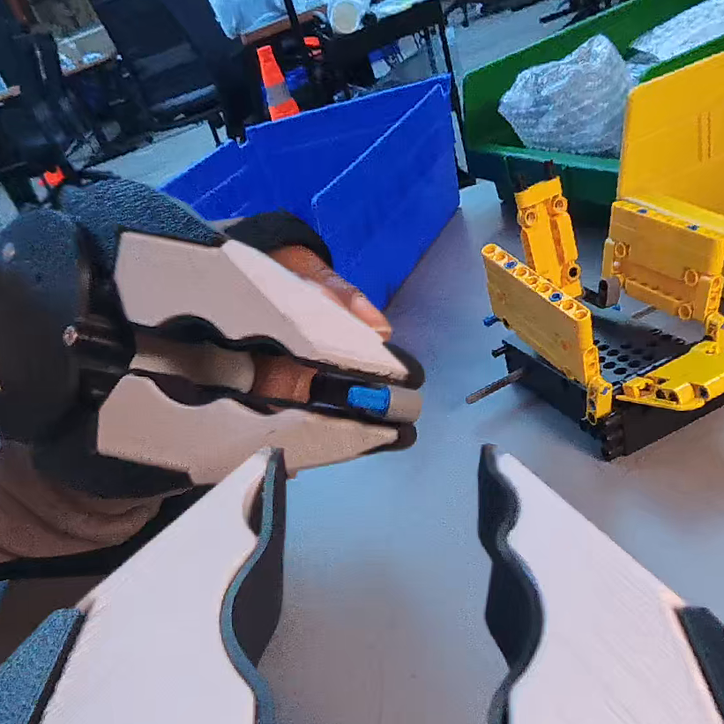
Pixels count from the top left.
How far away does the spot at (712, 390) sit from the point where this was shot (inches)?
~11 in
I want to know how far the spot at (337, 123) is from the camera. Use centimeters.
~72 cm
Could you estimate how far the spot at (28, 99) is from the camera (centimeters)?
~463 cm
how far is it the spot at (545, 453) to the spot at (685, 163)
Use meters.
~0.22 m
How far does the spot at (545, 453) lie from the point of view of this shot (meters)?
~0.34 m
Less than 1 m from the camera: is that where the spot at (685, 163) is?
Yep
